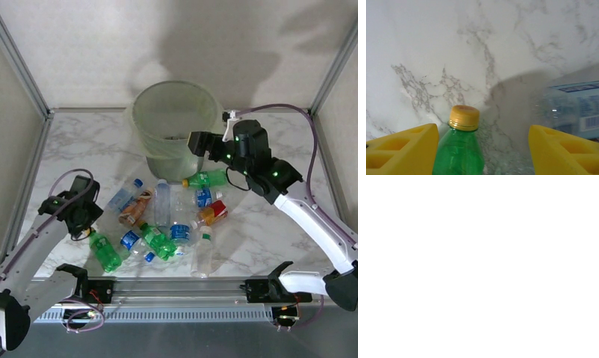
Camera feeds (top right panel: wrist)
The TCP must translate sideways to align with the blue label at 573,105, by 0.09 m to the right.
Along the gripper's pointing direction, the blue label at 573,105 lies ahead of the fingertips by 0.05 m.
